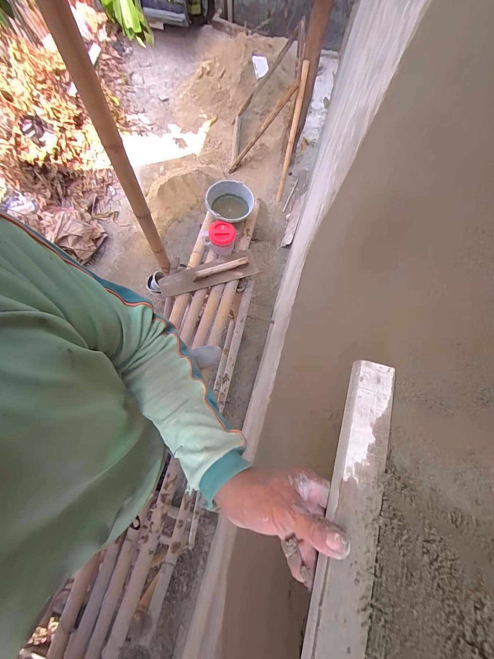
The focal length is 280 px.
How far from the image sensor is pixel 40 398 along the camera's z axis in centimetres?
19.7

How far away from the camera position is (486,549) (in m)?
0.167

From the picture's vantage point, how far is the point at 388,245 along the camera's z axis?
1444 mm

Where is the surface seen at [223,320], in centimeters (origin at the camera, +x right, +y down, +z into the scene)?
(-13.0, -5.2, 152.9)

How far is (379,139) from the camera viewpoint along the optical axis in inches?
41.33

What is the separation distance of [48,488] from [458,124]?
134.7 centimetres

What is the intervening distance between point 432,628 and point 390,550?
0.060 m

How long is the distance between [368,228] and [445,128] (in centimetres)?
54.4

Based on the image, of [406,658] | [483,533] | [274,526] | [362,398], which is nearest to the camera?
[483,533]

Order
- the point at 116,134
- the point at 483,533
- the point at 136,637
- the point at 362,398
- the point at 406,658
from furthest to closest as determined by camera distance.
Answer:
the point at 136,637 → the point at 116,134 → the point at 362,398 → the point at 406,658 → the point at 483,533

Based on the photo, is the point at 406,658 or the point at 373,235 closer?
the point at 406,658

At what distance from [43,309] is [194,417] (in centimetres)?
18.8

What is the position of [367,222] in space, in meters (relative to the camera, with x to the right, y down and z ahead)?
(0.618, -0.550, 1.423)

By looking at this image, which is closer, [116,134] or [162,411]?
[162,411]

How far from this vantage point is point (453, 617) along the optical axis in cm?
17.3

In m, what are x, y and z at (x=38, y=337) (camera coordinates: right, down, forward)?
(-0.150, 0.006, 0.199)

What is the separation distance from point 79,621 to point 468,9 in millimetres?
2430

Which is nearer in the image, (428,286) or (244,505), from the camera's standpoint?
(244,505)

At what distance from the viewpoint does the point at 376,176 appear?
119.9cm

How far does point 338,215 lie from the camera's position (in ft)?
4.838

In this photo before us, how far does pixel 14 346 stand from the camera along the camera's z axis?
0.185 meters

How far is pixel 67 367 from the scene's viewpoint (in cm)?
22.0

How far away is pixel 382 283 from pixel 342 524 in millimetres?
1577
